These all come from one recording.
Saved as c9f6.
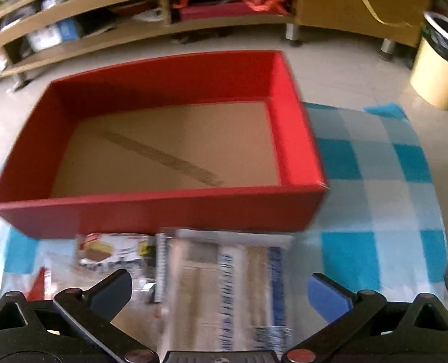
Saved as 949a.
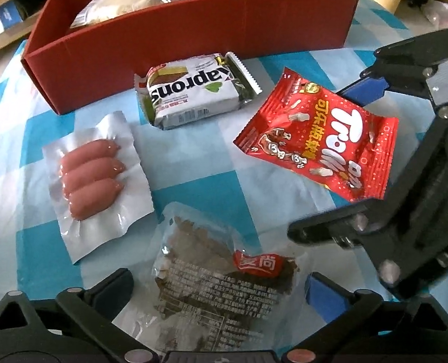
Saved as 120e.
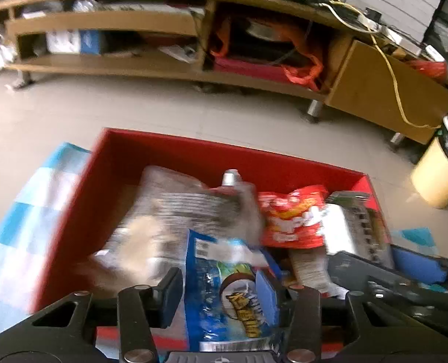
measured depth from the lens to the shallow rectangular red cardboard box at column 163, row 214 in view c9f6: 19.7 centimetres
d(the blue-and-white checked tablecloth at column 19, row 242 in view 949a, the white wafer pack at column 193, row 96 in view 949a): 16.2 centimetres
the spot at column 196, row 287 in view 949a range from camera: 13.1 centimetres
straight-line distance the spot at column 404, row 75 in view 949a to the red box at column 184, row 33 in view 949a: 15.4 centimetres
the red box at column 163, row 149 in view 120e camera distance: 26.1 centimetres
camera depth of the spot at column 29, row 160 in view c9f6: 24.3 centimetres
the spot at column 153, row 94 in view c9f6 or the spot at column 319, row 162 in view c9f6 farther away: the spot at column 153, row 94 in view c9f6
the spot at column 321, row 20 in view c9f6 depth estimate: 71.3 centimetres
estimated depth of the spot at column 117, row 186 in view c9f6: 26.8 centimetres
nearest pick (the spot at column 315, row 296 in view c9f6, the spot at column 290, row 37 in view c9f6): the spot at column 315, row 296 in view c9f6
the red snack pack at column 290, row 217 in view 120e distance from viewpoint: 25.7 centimetres
